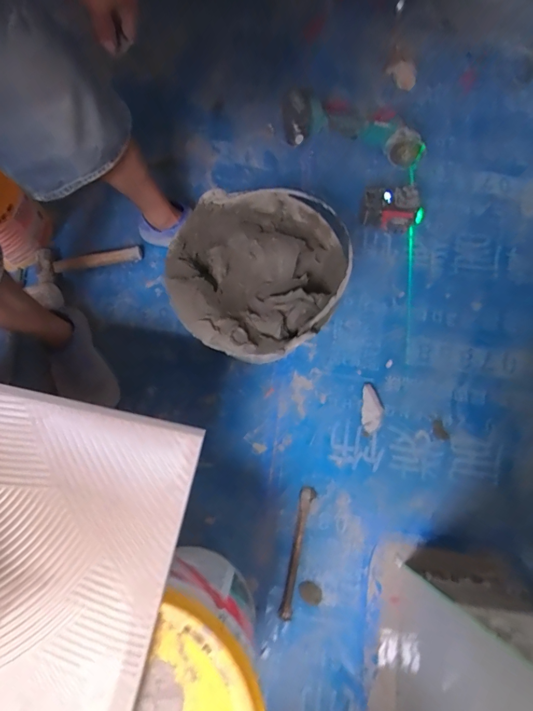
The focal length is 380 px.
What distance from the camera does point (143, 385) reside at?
85.4 centimetres

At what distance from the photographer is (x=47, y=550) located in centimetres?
45.3

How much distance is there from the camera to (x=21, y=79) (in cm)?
46.0

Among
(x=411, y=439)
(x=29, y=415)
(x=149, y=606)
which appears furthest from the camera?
(x=411, y=439)

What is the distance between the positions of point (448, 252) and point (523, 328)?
0.846 feet

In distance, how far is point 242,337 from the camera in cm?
63.1

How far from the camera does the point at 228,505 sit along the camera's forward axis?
2.610 ft

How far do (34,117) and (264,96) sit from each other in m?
0.67

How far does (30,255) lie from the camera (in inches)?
35.03

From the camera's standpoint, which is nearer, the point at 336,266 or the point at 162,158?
the point at 336,266

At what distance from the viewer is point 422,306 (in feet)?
3.06

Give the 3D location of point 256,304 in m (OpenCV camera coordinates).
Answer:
(-0.018, -0.091, 0.678)

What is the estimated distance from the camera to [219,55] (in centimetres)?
99.8

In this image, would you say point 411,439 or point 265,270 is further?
point 411,439

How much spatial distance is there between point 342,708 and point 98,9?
1157 mm

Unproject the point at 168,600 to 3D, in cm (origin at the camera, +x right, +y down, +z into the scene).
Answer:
(-11.6, 28.9, 44.7)

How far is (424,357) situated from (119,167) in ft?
2.49

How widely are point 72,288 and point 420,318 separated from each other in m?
0.85

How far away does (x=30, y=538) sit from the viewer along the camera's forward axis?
1.497 feet

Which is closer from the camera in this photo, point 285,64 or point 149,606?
point 149,606

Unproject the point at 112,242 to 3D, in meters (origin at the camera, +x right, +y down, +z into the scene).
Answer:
(-0.386, -0.284, 0.949)

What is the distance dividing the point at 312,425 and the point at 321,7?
1.06 metres

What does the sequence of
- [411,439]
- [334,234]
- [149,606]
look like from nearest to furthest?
[149,606] → [334,234] → [411,439]
